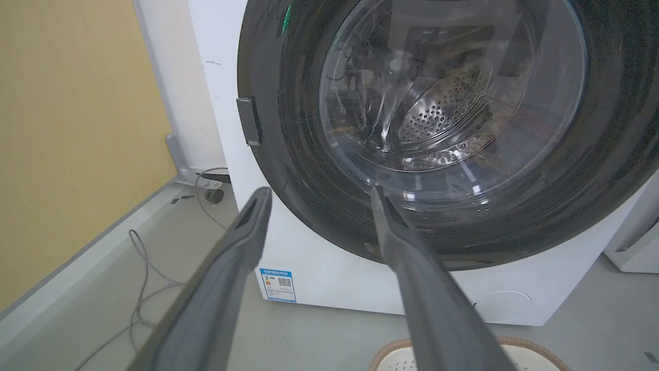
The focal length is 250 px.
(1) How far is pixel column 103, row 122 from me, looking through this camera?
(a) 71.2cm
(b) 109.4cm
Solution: a
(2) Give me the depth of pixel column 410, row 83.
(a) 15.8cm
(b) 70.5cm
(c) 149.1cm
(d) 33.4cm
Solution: d
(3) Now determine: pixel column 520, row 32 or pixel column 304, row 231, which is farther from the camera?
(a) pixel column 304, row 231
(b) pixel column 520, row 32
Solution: a
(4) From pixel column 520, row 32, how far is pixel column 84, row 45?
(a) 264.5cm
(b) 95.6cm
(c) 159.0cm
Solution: b
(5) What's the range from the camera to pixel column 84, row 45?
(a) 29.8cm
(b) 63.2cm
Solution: b
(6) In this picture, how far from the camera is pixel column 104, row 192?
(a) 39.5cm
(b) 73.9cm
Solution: b
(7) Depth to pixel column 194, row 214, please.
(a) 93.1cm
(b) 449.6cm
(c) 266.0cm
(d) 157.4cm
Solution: a
